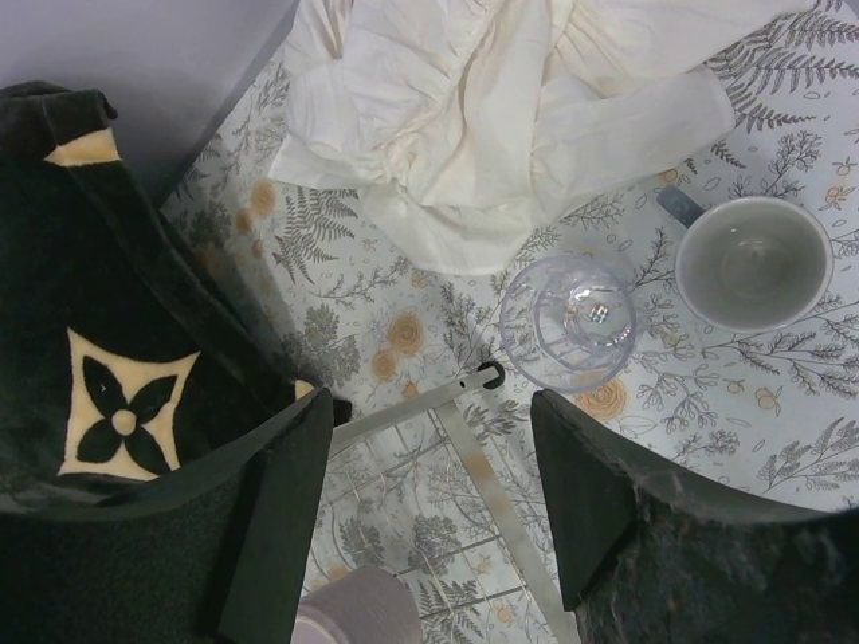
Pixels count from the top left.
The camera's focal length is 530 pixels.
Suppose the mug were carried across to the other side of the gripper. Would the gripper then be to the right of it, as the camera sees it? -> yes
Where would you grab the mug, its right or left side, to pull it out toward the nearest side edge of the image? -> right
